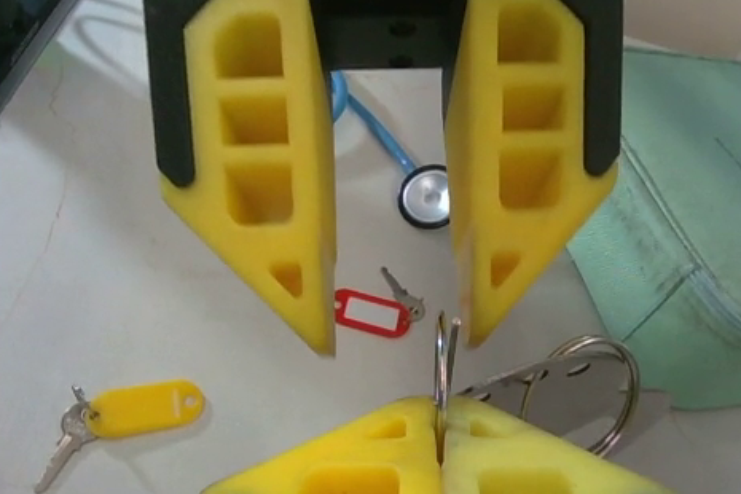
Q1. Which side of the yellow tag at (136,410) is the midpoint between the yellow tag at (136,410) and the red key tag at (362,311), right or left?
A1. Right

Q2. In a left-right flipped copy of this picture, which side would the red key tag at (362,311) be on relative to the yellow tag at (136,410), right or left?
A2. Left

